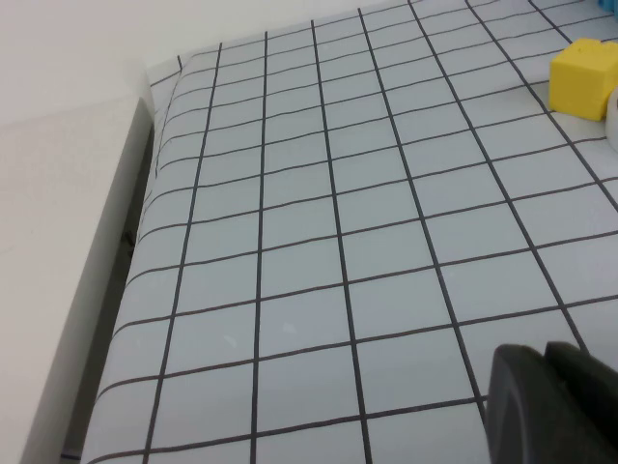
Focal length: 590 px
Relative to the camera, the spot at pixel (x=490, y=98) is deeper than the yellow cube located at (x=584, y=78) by 6.4cm.
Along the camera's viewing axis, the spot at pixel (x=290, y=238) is 35.2cm out.
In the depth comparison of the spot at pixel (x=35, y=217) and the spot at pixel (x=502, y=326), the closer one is the spot at pixel (x=502, y=326).
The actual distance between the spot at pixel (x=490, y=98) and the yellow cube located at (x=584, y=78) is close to 7.4cm.
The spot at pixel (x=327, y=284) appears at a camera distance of 31.5cm.
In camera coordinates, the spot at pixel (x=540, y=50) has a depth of 45.6cm.
